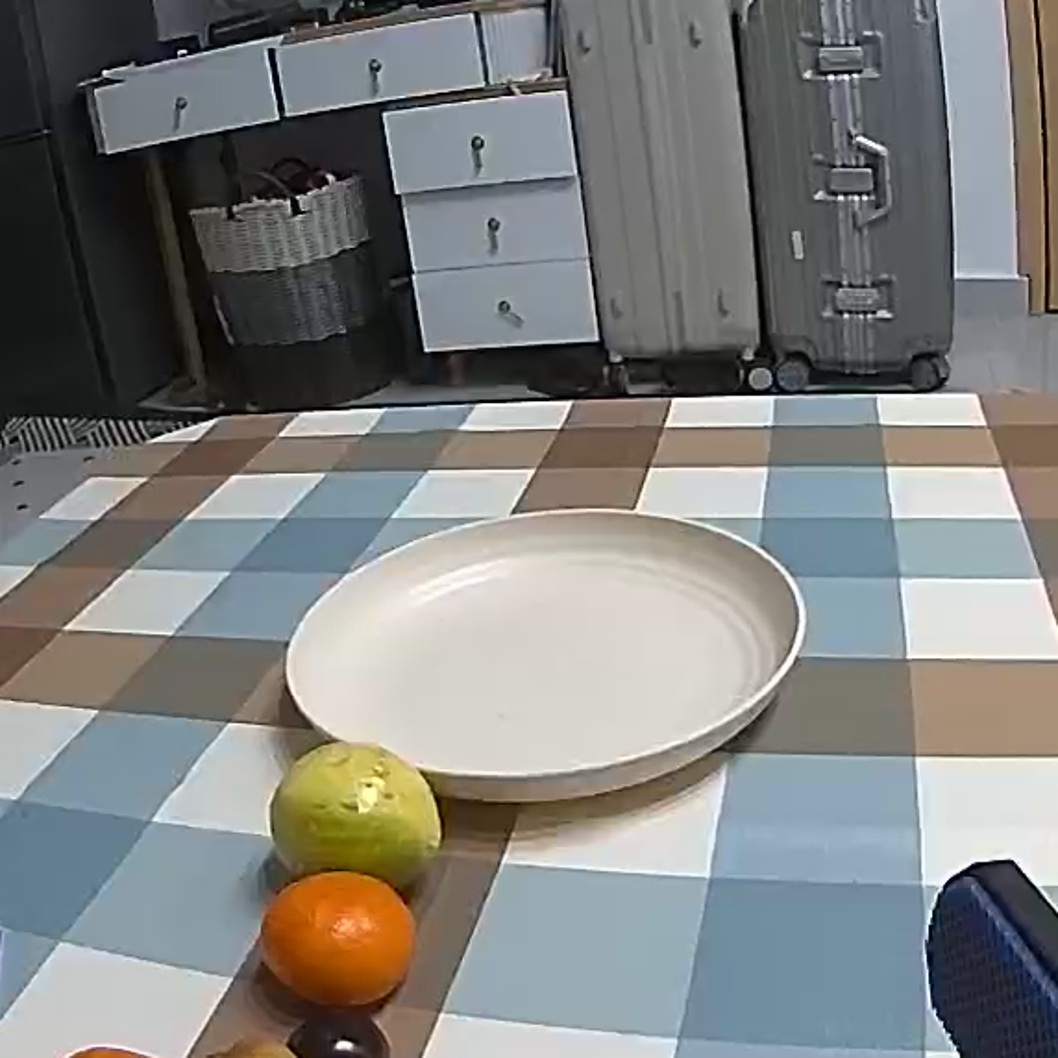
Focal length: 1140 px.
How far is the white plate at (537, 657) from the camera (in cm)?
43.9
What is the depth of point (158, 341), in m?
2.48
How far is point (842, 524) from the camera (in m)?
0.53
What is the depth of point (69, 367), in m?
2.39
